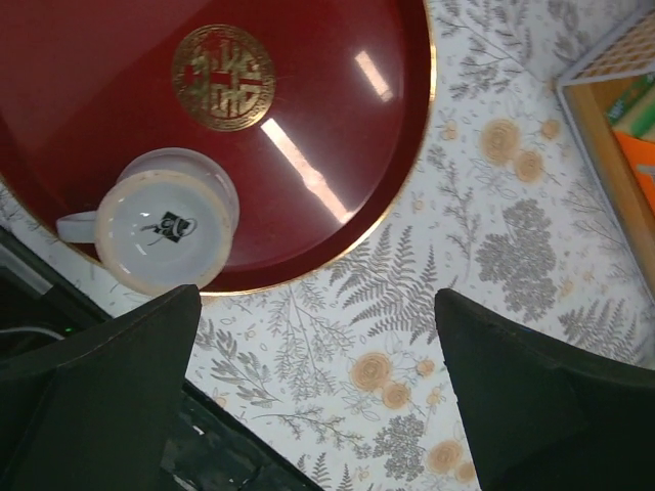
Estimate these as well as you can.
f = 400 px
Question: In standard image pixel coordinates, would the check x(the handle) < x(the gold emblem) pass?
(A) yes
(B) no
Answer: (A) yes

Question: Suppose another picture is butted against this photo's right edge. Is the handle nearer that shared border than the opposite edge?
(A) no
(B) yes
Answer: (A) no

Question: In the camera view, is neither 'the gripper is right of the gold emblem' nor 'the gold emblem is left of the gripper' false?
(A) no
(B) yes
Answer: (B) yes

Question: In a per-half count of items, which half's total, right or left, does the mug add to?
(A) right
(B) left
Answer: (B) left

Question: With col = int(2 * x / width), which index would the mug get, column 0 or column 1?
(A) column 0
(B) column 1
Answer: (A) column 0

